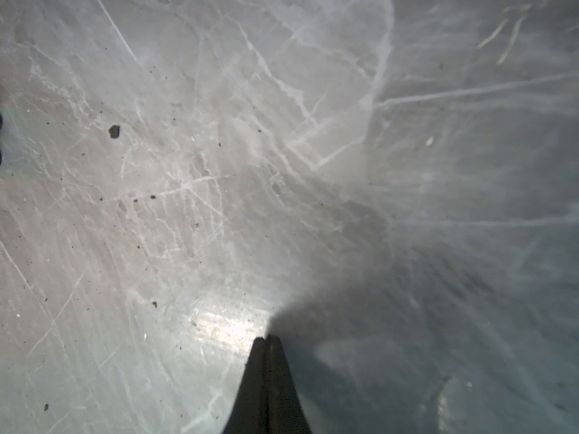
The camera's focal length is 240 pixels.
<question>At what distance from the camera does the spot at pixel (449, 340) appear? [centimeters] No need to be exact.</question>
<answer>roughly 8 cm</answer>
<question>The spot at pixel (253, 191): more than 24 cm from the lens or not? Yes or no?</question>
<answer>no</answer>
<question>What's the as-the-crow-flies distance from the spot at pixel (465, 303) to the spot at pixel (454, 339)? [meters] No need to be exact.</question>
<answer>roughly 0.01 m</answer>
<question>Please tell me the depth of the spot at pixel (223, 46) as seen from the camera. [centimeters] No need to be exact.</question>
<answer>roughly 10 cm</answer>
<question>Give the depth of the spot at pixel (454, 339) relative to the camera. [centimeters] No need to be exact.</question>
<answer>roughly 8 cm</answer>
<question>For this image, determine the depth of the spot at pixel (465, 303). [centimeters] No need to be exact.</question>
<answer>roughly 8 cm</answer>
